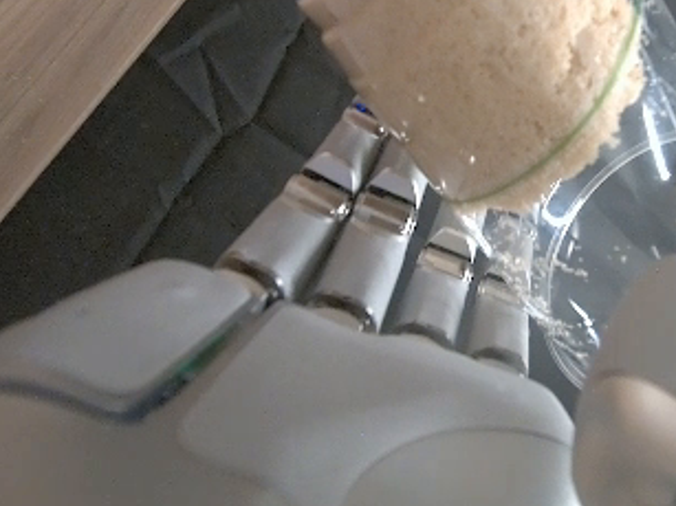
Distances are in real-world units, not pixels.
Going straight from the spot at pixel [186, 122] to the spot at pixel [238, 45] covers nine centimetres.
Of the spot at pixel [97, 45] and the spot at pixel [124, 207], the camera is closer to the spot at pixel [97, 45].
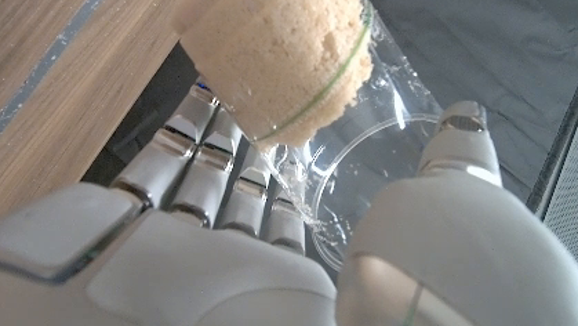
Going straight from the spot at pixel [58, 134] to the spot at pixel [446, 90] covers seventy-two centimetres.
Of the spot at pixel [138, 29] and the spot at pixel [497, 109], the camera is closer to the spot at pixel [138, 29].
